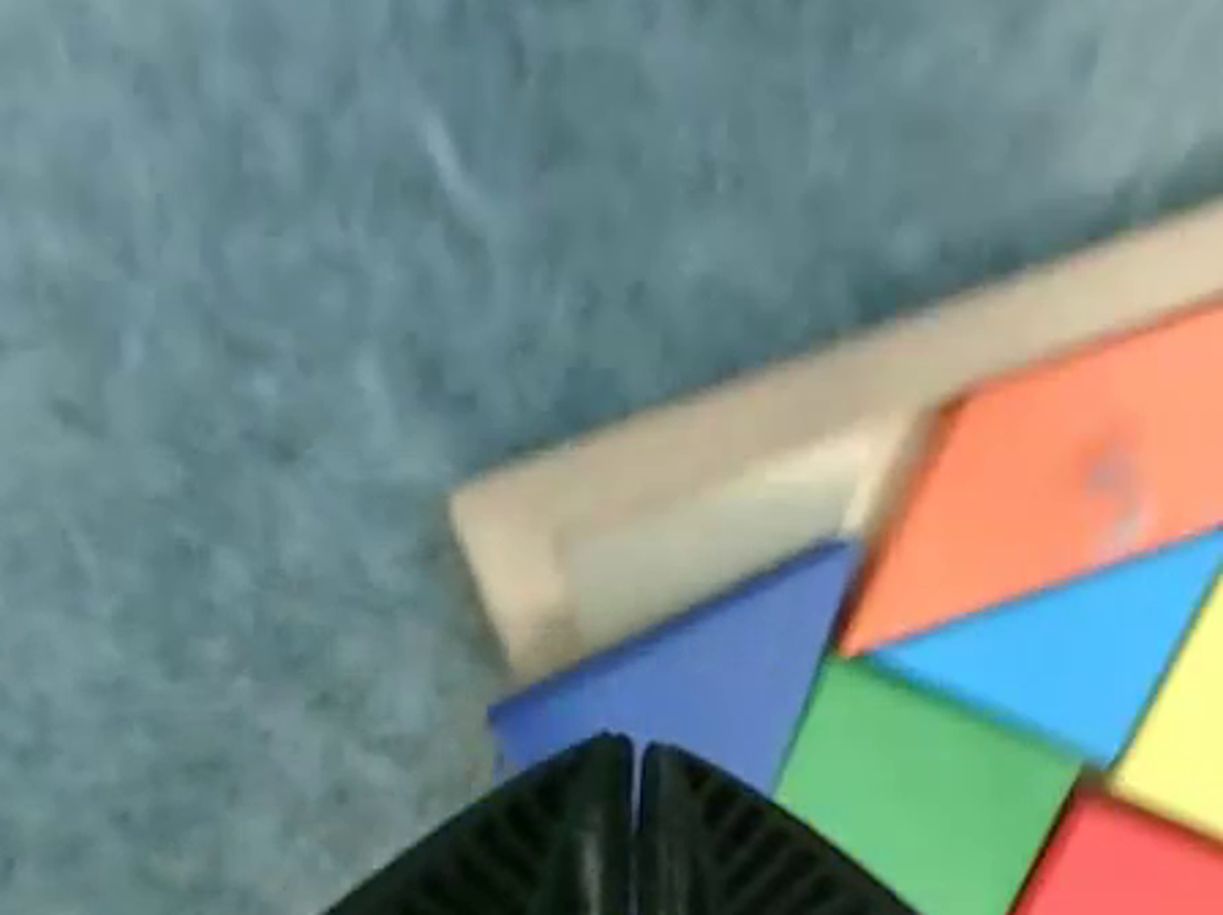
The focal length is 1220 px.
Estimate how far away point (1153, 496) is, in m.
0.146
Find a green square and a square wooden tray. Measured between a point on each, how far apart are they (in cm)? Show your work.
Green square: at (922, 801), depth ~ 15.0 cm
Square wooden tray: at (706, 445), depth ~ 14.3 cm
Gap across the image ~ 5.1 cm
Depth gap = 15.0 - 14.3 = 0.7 cm
Total distance = sqrt(gap across the image**2 + depth gap**2) = sqrt(5.1**2 + 0.7**2) = 5.1 cm
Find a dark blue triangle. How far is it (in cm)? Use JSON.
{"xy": [717, 679], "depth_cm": 14.6}
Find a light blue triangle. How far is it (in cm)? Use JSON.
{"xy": [1063, 649], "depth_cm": 14.8}
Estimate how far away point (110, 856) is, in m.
0.156
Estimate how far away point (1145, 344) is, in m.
0.143
